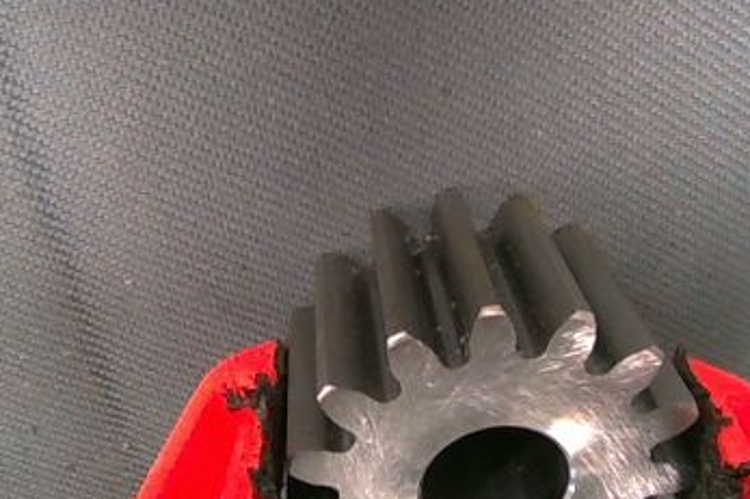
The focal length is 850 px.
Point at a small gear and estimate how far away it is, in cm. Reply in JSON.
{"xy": [480, 459], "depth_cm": 8.9}
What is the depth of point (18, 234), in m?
0.10
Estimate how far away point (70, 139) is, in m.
0.09
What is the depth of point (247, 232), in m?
0.10
